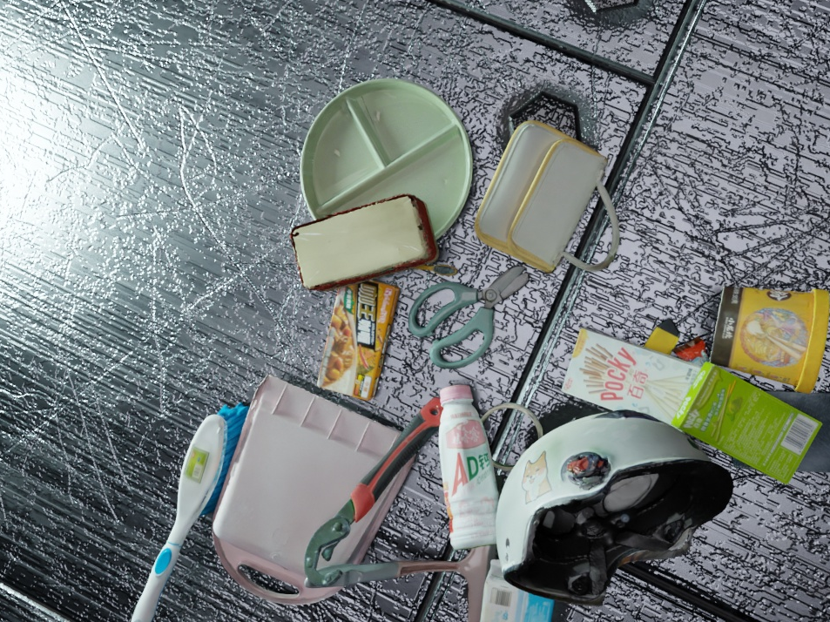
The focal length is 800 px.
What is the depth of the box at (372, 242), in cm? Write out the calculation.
Edges: (296, 261), (430, 225)
True span ≈ 17.1 cm
Span in the image = sqrt((430 - 296)^2 + (261 - 225)^2) = 139 px
Distance = focal length * true span / span in the image = 800 * 17.1 / 139 = 98.4 cm
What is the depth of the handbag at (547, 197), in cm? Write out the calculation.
Edges: (490, 180), (620, 237)
True span ≈ 17.3 cm
Span in the image = sqrt((620 - 490)^2 + (237 - 180)^2) = 142 px
Distance = focal length * true span / span in the image = 800 * 17.3 / 142 = 97.5 cm
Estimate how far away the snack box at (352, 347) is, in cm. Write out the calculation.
Edges: (372, 281), (345, 395)
True span ≈ 15.4 cm
Span in the image = sqrt((372 - 345)^2 + (395 - 281)^2) = 117 px
Distance = focal length * true span / span in the image = 800 * 15.4 / 117 = 105.3 cm
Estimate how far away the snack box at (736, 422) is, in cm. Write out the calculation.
Edges: (686, 391), (805, 454)
True span ≈ 15.6 cm
Span in the image = sqrt((805 - 686)^2 + (454 - 391)^2) = 135 px
Distance = focal length * true span / span in the image = 800 * 15.6 / 135 = 92.4 cm
